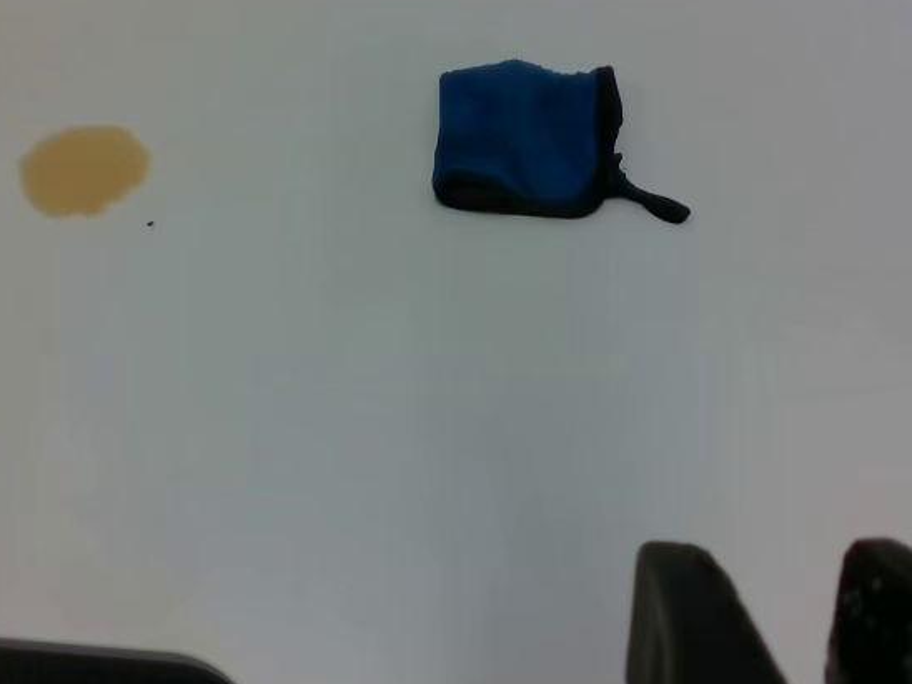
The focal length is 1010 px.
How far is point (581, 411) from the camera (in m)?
0.534
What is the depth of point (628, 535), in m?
0.499
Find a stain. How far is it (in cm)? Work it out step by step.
Location: (85, 172)
Endpoints: (20, 174), (150, 167)
Apparent size = sqrt((150 - 20)^2 + (174 - 167)^2) = 130 px
Actual size ≈ 7.8 cm
Distance = focal length * actual size / apparent size = 1010 * 7.8 / 130 = 60.6 cm
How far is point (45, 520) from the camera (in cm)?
50.7
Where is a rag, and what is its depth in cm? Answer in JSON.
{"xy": [530, 135], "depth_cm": 61.4}
